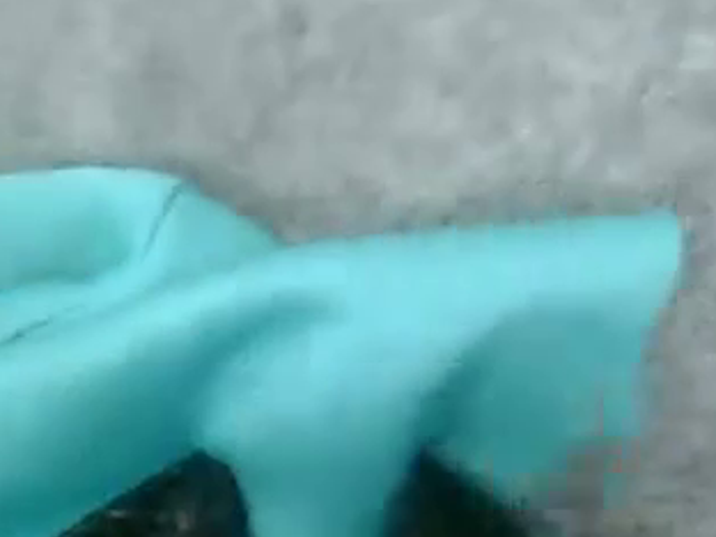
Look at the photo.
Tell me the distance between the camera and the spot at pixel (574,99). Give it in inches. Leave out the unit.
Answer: 4.4
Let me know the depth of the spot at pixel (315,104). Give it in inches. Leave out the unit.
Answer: 4.4
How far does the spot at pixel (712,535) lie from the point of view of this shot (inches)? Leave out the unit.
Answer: 5.1
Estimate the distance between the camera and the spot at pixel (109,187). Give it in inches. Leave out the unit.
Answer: 4.4
